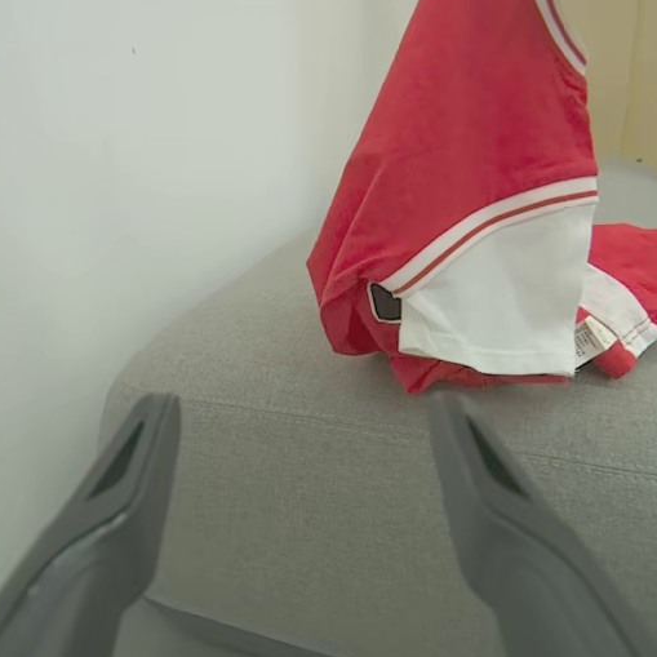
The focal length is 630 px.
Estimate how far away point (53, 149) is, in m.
0.718
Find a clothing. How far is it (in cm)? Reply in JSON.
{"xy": [445, 265], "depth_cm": 40.7}
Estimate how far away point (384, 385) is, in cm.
50.3
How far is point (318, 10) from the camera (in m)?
1.218
